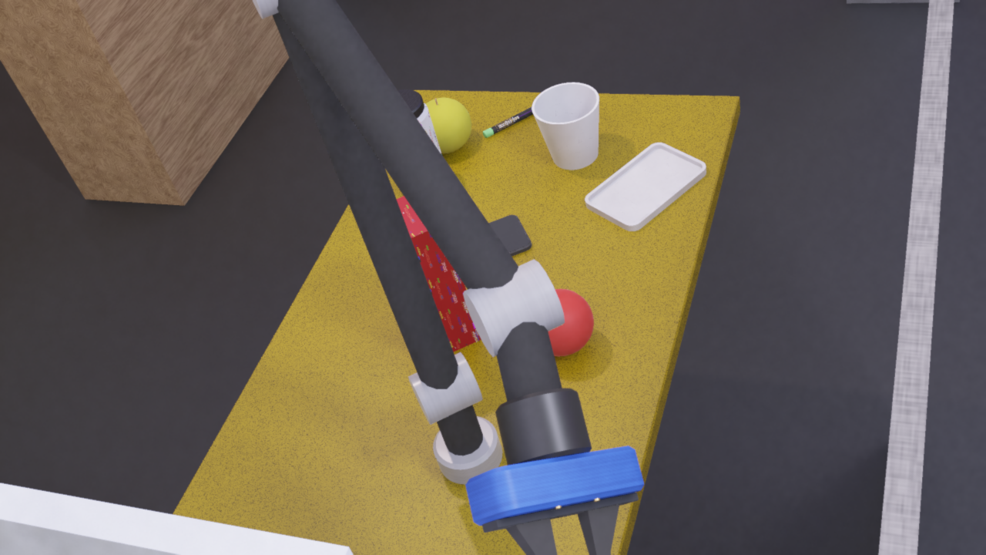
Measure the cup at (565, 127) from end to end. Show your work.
Real size ≈ 11.6 cm
Opposite edges: (565, 83), (565, 169)
Apparent size = 169 - 83 = 86 px
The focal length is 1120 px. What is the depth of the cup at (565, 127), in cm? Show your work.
Distance = focal length · real size / apparent size = 1120 · 11.6 / 86 = 151.1 cm
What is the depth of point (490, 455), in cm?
117.0
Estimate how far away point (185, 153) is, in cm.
291.3
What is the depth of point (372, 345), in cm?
136.3
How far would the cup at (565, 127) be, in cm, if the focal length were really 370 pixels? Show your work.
Distance = focal length · real size / apparent size = 370 · 11.6 / 86 = 49.9 cm
